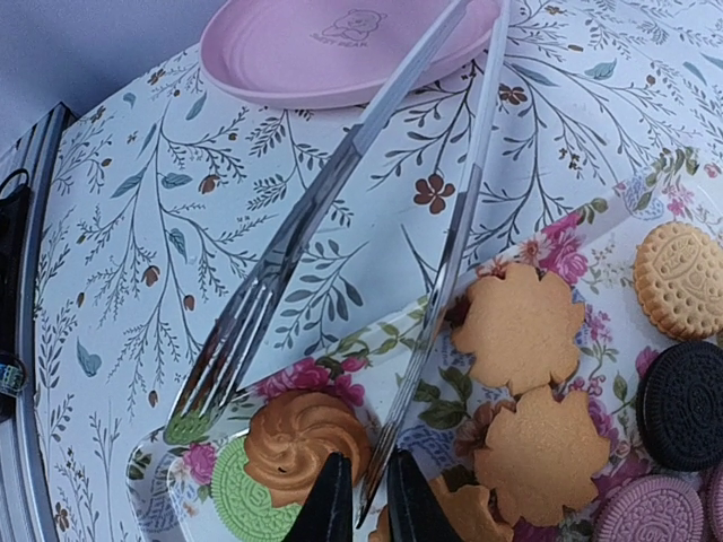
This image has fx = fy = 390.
Is the swirl cookie near (305, 435) or the pink plate near (339, 51) the nearer one?
Options: the pink plate | the swirl cookie
-> the swirl cookie
Quick one: the spot at (141, 491) nearer the lens than the spot at (176, 127)?
Options: Yes | No
-> Yes
What's the spatial distance between the pink plate near (339, 51) and the swirl cookie near (305, 435)?
Options: 20.6 cm | 11.7 cm | 6.7 cm | 36.3 cm
-> 20.6 cm
